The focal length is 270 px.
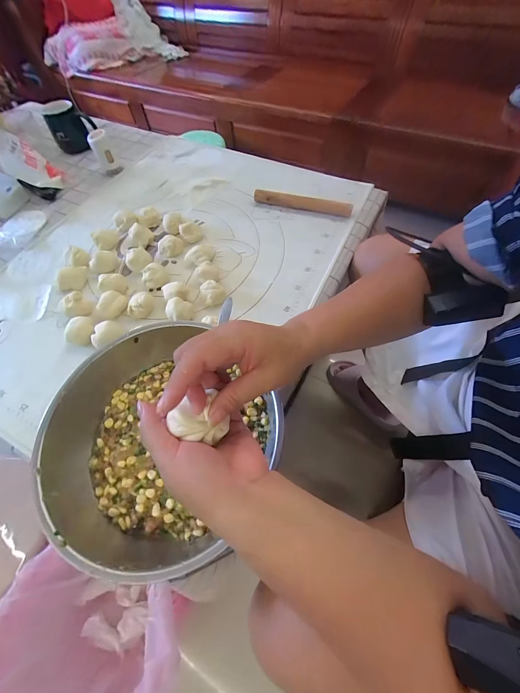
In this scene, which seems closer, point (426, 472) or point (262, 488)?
point (262, 488)

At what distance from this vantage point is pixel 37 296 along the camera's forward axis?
50.3cm

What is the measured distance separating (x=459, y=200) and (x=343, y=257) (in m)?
0.920

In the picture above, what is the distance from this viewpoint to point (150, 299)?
46.8 centimetres

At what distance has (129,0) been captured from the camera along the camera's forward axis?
1.470 m

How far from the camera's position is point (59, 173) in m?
0.692

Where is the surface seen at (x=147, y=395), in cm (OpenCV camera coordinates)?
(-14.9, 6.5, 36.1)

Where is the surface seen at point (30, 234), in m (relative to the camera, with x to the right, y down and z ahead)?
(-0.496, -0.241, 0.587)

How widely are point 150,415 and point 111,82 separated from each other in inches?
80.34

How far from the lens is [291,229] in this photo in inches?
22.30

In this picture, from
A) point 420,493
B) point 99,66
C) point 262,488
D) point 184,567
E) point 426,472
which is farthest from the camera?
point 99,66

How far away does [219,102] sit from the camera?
1.178m

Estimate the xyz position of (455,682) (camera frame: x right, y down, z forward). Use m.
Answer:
(0.113, 0.194, 0.157)

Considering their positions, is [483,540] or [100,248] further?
[100,248]

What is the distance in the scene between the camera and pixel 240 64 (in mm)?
1458

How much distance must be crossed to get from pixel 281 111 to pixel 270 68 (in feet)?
1.593

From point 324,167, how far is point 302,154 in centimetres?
15.4

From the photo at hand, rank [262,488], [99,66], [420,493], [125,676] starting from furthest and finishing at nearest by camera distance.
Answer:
1. [99,66]
2. [125,676]
3. [420,493]
4. [262,488]

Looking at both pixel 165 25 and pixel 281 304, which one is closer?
pixel 281 304

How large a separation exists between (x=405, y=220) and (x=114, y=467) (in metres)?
1.293

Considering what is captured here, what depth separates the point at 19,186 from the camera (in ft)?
2.101

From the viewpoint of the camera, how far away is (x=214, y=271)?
1.635ft

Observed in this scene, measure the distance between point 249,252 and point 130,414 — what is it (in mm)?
361
